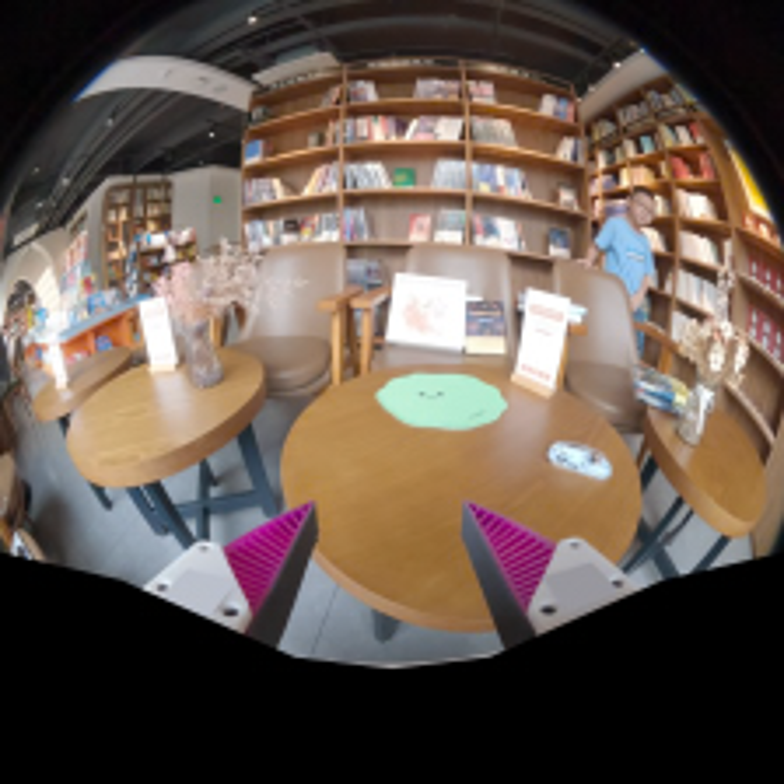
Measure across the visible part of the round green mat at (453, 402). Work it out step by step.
Physical size ≈ 25.1 cm
Edge pixels: (379, 402), (505, 402)
Size in pixels = 505 - 379 = 126 px
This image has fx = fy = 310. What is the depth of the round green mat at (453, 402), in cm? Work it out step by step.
Distance = focal length × physical size / size in pixels = 310 × 25.1 / 126 = 61.8 cm
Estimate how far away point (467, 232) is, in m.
1.829
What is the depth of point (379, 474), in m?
0.409
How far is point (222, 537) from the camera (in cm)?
80.1
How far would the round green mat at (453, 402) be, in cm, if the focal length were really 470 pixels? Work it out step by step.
Distance = focal length × physical size / size in pixels = 470 × 25.1 / 126 = 93.6 cm
